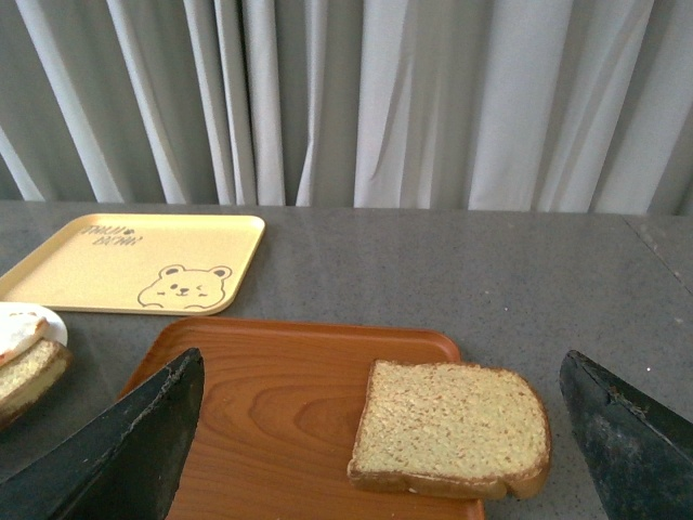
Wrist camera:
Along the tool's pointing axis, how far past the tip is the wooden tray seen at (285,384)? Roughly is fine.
21 cm
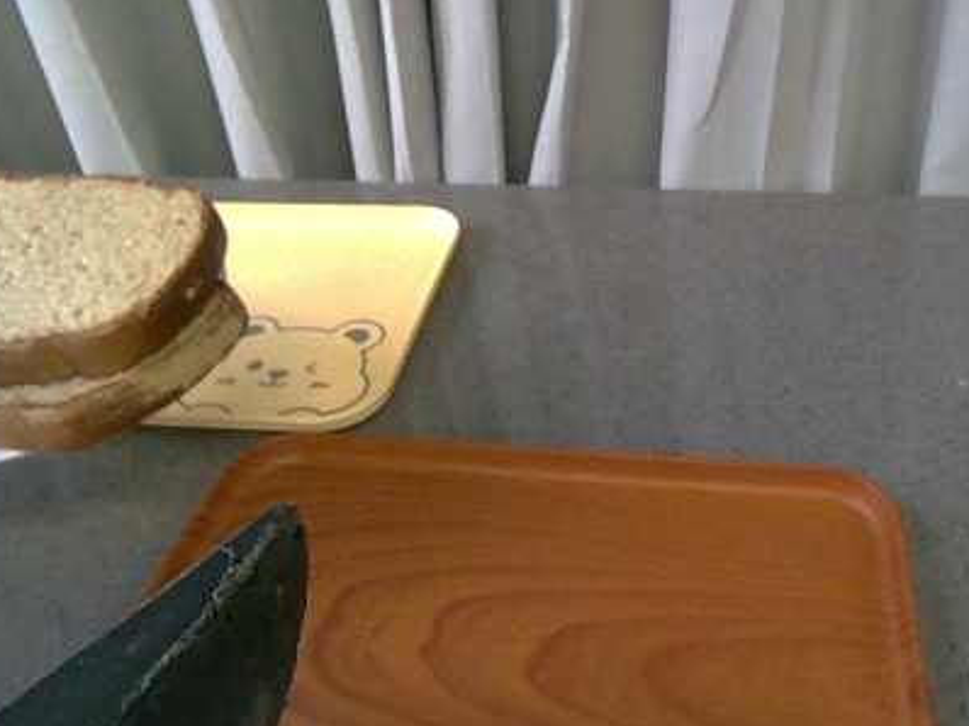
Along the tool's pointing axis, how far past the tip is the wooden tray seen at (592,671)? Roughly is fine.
17 cm
